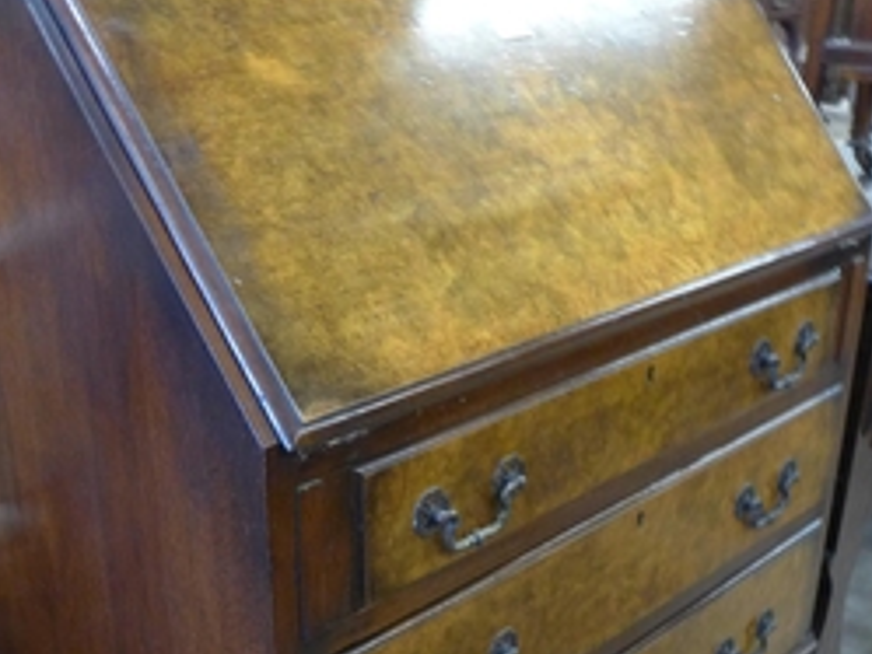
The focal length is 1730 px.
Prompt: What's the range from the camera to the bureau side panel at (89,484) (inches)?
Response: 51.6 in.

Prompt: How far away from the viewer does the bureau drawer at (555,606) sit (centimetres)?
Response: 141.0 cm.

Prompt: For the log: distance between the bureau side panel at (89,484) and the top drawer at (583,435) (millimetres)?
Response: 384 mm.

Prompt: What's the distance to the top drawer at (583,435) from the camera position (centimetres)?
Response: 135.3 cm.

